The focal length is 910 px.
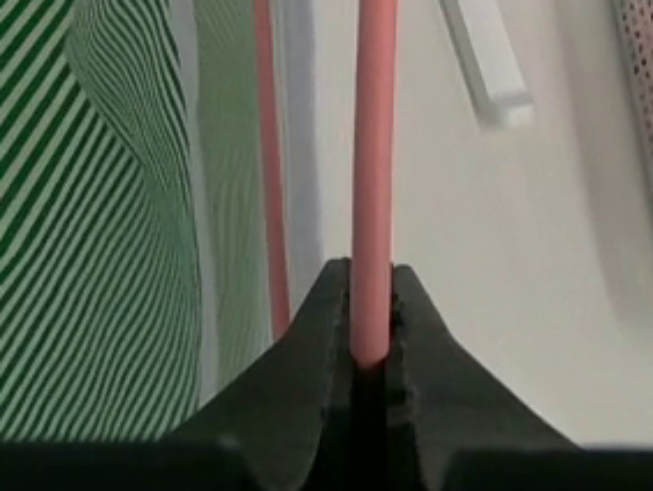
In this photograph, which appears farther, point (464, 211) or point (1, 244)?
point (464, 211)

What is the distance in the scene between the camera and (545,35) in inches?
24.60

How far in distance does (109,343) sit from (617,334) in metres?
0.321

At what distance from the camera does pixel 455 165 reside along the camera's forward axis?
57.8 centimetres

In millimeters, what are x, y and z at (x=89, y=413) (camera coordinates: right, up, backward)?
(-118, -83, -470)

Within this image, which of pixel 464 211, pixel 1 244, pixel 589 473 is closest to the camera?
pixel 589 473

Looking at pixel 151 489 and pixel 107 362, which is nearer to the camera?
pixel 151 489

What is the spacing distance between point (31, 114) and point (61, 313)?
4.20 inches

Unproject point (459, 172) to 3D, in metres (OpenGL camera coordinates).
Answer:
(0.086, 0.048, -0.578)

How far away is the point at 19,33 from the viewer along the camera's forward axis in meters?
0.496

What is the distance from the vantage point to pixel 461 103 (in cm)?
59.1

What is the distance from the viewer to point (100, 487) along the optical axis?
0.035m

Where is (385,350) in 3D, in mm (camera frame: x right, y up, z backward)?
(7, -12, -102)

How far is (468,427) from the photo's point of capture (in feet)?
0.262

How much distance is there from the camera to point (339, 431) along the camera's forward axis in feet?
0.259

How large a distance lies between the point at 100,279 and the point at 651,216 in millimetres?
371

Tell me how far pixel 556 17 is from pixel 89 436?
417 mm

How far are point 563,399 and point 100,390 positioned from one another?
27.9cm

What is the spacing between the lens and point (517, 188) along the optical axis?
59.0 cm

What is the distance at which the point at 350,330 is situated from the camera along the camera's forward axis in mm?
108

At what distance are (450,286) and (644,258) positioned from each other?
15.1 centimetres

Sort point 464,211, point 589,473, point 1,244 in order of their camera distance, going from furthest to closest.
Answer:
point 464,211 → point 1,244 → point 589,473
